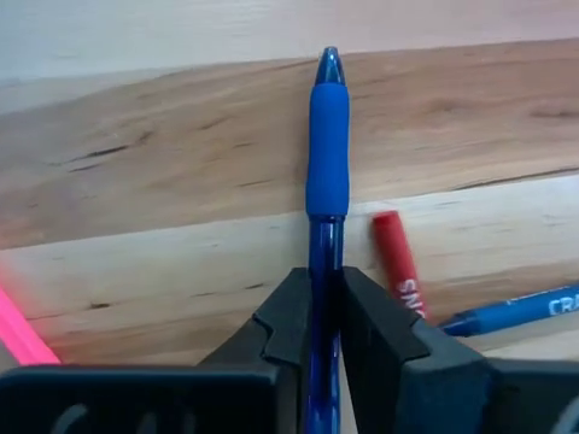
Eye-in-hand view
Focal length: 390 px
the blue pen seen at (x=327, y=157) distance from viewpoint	4.2 in
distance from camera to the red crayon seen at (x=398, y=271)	4.5 in
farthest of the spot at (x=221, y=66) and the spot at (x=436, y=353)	the spot at (x=221, y=66)
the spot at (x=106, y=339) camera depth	4.3 in
